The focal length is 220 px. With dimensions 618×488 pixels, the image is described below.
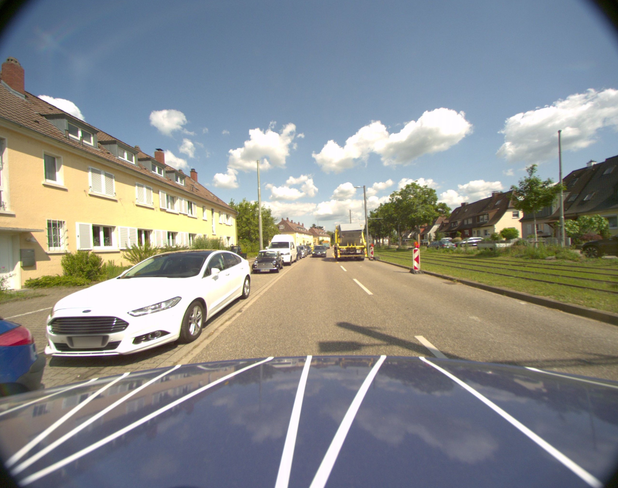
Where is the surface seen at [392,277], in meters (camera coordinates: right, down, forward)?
(3.88, 1.57, 10.11)

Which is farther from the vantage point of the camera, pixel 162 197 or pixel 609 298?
pixel 162 197

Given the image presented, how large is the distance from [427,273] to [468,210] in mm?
50437

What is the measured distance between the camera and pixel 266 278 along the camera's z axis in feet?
36.2

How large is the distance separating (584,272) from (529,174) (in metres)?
9.28

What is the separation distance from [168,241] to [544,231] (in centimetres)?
4269

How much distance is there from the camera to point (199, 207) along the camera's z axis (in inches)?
828

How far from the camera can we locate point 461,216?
5105cm

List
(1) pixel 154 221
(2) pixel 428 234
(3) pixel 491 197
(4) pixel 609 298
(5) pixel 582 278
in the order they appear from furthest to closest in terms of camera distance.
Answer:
1. (2) pixel 428 234
2. (3) pixel 491 197
3. (1) pixel 154 221
4. (5) pixel 582 278
5. (4) pixel 609 298

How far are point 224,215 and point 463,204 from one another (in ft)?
180

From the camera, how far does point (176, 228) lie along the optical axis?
17510 millimetres

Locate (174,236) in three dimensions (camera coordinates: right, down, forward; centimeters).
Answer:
(-1117, -61, 1822)

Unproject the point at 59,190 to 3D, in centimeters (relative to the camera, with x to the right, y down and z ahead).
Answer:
(-1106, -237, 975)

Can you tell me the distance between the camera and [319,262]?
1947 centimetres

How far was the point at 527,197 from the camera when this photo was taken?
1487 centimetres

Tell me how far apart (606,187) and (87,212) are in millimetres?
44653

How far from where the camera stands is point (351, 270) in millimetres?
13111

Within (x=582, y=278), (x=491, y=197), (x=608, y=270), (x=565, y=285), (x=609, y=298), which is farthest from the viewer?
(x=491, y=197)

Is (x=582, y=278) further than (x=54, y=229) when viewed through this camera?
No

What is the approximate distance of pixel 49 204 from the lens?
9438mm

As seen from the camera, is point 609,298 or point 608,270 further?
point 608,270

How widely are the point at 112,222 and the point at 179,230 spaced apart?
5.79 meters

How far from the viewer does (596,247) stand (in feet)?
38.4
